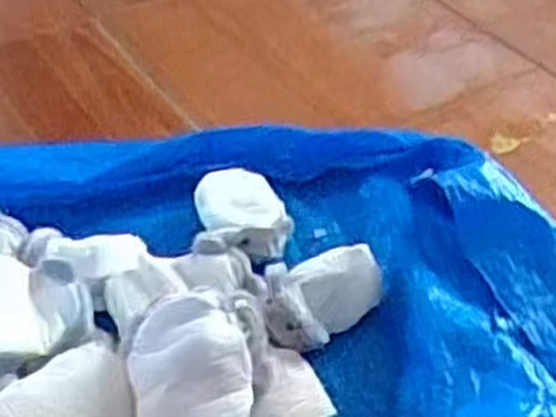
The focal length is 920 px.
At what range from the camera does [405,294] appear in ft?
3.659

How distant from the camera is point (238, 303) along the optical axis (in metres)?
1.030

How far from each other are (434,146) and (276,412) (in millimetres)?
466

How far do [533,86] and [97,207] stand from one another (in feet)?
2.477

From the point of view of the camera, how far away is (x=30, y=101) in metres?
1.485

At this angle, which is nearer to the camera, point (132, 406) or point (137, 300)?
point (132, 406)

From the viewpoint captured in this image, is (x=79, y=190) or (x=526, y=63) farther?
(x=526, y=63)

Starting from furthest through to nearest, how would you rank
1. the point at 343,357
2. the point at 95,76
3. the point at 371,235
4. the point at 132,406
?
the point at 95,76, the point at 371,235, the point at 343,357, the point at 132,406

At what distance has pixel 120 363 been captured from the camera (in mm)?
994

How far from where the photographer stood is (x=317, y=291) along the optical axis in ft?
3.612

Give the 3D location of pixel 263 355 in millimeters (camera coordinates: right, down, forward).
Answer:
(-16, 164, 1038)

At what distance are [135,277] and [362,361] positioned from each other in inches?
11.46

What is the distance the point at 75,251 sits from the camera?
1108 millimetres

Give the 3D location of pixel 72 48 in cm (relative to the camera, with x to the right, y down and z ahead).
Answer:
(-31.8, -25.1, 146.3)

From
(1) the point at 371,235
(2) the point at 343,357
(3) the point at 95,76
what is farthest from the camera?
(3) the point at 95,76

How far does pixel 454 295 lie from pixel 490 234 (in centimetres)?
11.8

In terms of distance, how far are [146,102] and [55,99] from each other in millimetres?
141

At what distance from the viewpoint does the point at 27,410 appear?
0.921 metres

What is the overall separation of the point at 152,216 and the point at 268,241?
19.2cm

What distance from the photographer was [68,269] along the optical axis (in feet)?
3.516

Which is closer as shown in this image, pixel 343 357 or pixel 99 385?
pixel 99 385

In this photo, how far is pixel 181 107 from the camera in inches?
59.98

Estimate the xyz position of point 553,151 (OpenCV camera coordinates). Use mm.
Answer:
(441, -91, 1431)
